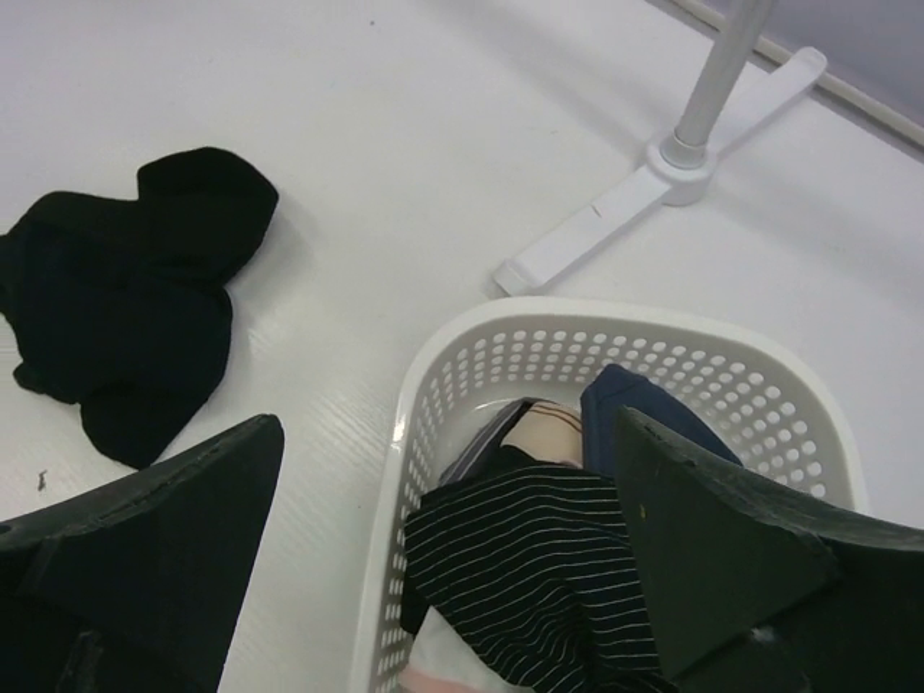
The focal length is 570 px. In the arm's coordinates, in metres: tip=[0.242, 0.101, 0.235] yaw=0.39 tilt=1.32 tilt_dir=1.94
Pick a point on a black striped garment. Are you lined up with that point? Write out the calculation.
Black striped garment: pixel (521, 555)
Going straight down, the gripper lands at: (434, 499)
Offset right in the picture ≈ 0.034 m
Offset up in the picture ≈ -0.024 m
Picture right, in the arm's axes = (cos(yaw), sin(yaw)) = (cos(0.39), sin(0.39)) = (0.925, 0.380)
Picture up, in the arm's axes = (-sin(yaw), cos(yaw)) = (-0.380, 0.925)
Move = offset right × picture right + offset up × picture up = 0.034 × (0.925, 0.380) + (-0.024) × (-0.380, 0.925) = (0.041, -0.009) m
New position = tip + move = (0.242, 0.101) + (0.041, -0.009) = (0.283, 0.092) m
Distance to move = √(0.041² + (-0.009)²) = 0.042 m
Lined up (within 0.02 m)? 0.042 ≥ 0.02, so no
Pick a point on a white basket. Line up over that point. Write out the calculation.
White basket: pixel (514, 347)
Going straight down, the gripper lands at: (434, 499)
Offset right in the picture ≈ 0.047 m
Offset up in the picture ≈ 0.099 m
Picture right, in the arm's axes = (cos(yaw), sin(yaw)) = (cos(0.39), sin(0.39)) = (0.925, 0.380)
Picture up, in the arm's axes = (-sin(yaw), cos(yaw)) = (-0.380, 0.925)
Move = offset right × picture right + offset up × picture up = 0.047 × (0.925, 0.380) + 0.099 × (-0.380, 0.925) = (0.006, 0.109) m
New position = tip + move = (0.242, 0.101) + (0.006, 0.109) = (0.248, 0.210) m
Distance to move = √(0.006² + 0.109²) = 0.109 m
Lined up already (within 0.02 m)? 0.109 ≥ 0.02, so no
